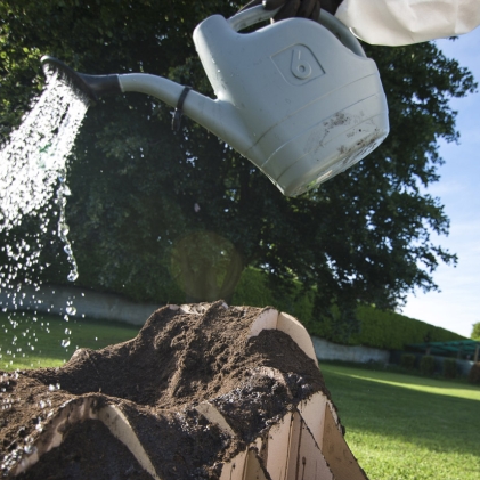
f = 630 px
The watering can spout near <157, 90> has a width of 1.4 inches.
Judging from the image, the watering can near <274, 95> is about 21.2 inches long.
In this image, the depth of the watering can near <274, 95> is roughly 38.4 inches.
